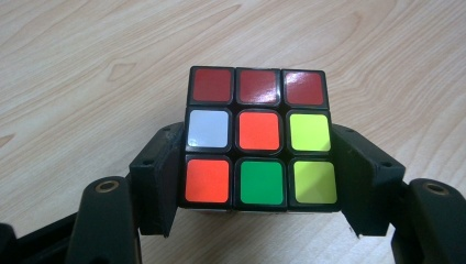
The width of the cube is 6 cm.
